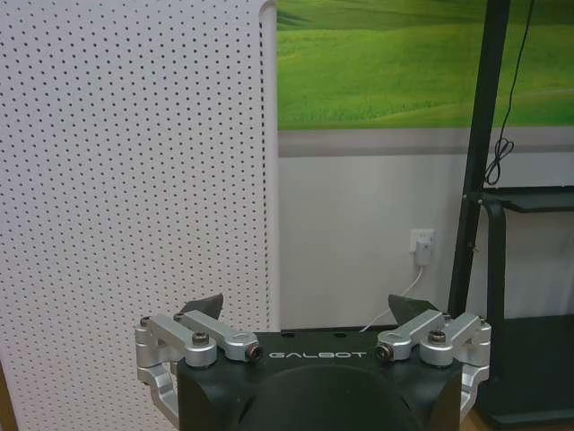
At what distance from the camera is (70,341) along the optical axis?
0.666 metres

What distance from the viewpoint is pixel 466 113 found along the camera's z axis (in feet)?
3.664

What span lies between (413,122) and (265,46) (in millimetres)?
704

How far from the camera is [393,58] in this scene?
1.057m

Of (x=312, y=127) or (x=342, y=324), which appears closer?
(x=312, y=127)

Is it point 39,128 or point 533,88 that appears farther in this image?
point 533,88

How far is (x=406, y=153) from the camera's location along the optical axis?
113.9cm

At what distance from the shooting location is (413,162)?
1148 millimetres

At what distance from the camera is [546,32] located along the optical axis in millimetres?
1062

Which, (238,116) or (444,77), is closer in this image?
(238,116)

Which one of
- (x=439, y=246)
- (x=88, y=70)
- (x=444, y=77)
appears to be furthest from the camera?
(x=439, y=246)

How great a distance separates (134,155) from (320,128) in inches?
25.75

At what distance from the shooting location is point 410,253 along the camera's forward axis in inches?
48.67

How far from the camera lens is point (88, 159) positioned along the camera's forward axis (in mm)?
578

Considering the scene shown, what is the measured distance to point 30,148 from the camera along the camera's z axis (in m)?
0.567

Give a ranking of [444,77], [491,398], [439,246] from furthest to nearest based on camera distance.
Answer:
1. [439,246]
2. [444,77]
3. [491,398]

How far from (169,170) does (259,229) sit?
0.186 metres

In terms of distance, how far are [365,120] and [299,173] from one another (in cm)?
26.6

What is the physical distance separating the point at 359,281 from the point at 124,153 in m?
0.918

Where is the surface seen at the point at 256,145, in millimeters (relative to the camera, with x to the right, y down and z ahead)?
(-54, -127, 595)

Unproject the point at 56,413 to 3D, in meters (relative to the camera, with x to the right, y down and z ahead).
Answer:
(-0.475, 0.394, 0.708)

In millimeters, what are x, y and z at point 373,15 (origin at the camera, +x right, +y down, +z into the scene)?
(248, -598, 1021)

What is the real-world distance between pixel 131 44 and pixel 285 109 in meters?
0.590
